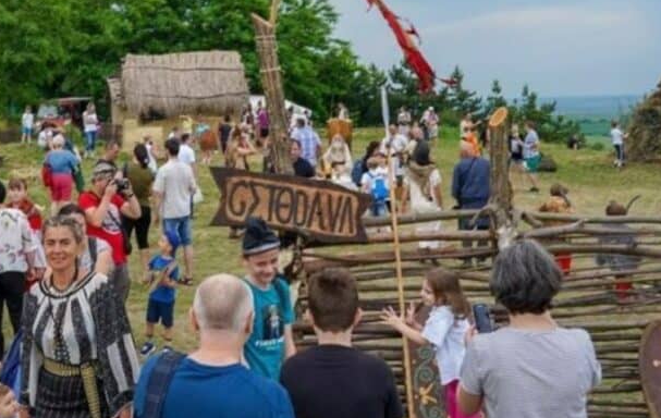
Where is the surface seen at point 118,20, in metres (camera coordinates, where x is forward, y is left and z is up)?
(40.04, 9.04, 8.06)

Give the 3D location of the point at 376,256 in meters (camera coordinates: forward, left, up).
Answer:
(6.29, -0.29, -0.31)

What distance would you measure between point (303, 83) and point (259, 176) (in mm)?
36096

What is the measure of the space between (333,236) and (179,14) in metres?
36.4

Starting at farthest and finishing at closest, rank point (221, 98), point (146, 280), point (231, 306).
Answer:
point (221, 98) > point (146, 280) > point (231, 306)

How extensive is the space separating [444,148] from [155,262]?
23743mm

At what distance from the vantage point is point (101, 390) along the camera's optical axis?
3.88 metres

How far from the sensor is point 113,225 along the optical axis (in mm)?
8138

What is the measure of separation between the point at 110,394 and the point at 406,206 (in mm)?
10728

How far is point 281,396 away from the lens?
289cm

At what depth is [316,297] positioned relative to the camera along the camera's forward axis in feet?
10.7

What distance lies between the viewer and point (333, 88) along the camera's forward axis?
43740mm

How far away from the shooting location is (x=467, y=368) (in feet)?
10.9

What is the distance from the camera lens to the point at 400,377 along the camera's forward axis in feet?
21.4

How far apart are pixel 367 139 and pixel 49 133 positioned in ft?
41.0

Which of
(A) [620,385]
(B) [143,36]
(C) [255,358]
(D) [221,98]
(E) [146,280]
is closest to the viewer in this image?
(C) [255,358]

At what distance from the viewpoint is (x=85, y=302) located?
12.6ft

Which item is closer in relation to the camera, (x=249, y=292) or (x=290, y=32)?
(x=249, y=292)

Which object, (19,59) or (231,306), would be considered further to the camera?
(19,59)

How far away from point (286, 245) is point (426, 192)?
7436 millimetres

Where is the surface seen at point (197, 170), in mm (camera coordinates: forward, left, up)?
(23507, 3279, 952)

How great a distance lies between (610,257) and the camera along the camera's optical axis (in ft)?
24.5

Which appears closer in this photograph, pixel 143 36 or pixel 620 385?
pixel 620 385
